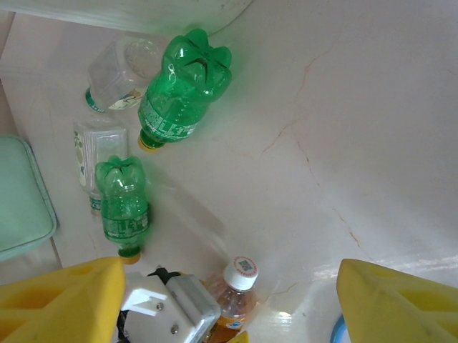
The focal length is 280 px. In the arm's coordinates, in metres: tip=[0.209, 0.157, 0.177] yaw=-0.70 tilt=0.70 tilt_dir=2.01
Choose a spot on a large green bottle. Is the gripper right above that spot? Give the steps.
Large green bottle: pixel (182, 88)
Where the gripper would land: (358, 182)
Offset right in the image ~ -0.131 m
Offset up in the image ~ 0.074 m
Image right, in the arm's axes = (cos(yaw), sin(yaw)) = (cos(-0.70), sin(-0.70)) = (0.765, -0.644)
Image up, in the arm's axes = (-sin(yaw), cos(yaw)) = (0.644, 0.765)
Move = offset right * image right + offset up * image up = -0.131 * (0.765, -0.644) + 0.074 * (0.644, 0.765) = (-0.053, 0.141) m
Target = tip + move = (0.209, 0.157) + (-0.053, 0.141) = (0.156, 0.298) m
Length of the move = sqrt((-0.053)**2 + 0.141**2) = 0.151 m
Lined up (within 0.02 m)? 0.151 >= 0.02, so no
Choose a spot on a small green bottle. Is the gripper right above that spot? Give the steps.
Small green bottle: pixel (123, 204)
Where the gripper would land: (358, 182)
Offset right in the image ~ -0.259 m
Offset up in the image ~ -0.057 m
Image right, in the arm's axes = (cos(yaw), sin(yaw)) = (cos(-0.70), sin(-0.70)) = (0.765, -0.644)
Image up, in the arm's axes = (-sin(yaw), cos(yaw)) = (0.644, 0.765)
Move = offset right * image right + offset up * image up = -0.259 * (0.765, -0.644) + (-0.057) * (0.644, 0.765) = (-0.235, 0.123) m
Target = tip + move = (0.209, 0.157) + (-0.235, 0.123) = (-0.026, 0.280) m
Length of the move = sqrt((-0.235)**2 + 0.123**2) = 0.265 m
Lined up (within 0.02 m)? 0.265 >= 0.02, so no
